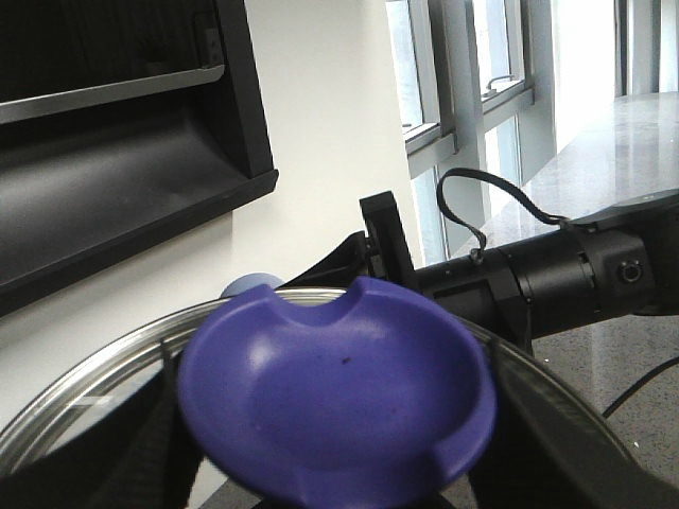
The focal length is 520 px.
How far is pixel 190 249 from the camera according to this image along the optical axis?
53.7 cm

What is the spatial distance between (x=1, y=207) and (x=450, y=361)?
1.210 feet

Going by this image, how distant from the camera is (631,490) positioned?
0.06 meters

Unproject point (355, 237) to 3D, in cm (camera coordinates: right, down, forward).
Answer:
(0.9, 0.2, 29.6)

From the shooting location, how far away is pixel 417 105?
1737 millimetres

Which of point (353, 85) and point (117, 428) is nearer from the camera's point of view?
point (117, 428)

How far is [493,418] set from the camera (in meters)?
0.08

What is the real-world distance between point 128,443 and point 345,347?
0.138 feet

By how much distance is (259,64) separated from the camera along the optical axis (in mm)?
587

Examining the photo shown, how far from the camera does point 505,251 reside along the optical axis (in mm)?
300

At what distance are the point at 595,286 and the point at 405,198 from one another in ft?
2.00

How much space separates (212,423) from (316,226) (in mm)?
618

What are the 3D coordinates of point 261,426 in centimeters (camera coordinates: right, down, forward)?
(-1.3, 3.2, 8.7)

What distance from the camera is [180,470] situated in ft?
0.29

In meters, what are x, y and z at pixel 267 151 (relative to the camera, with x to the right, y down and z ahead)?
(-0.071, -0.081, 0.517)

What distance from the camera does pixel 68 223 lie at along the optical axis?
1.268ft

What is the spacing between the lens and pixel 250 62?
483mm

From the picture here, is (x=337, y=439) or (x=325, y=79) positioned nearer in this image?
(x=337, y=439)

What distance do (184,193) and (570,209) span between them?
0.94m

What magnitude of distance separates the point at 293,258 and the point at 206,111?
0.23m

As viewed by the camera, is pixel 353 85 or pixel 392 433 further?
pixel 353 85

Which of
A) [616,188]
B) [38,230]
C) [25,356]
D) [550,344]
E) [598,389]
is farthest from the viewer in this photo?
[616,188]

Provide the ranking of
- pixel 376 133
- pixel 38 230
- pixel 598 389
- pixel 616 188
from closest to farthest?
pixel 38 230, pixel 598 389, pixel 376 133, pixel 616 188
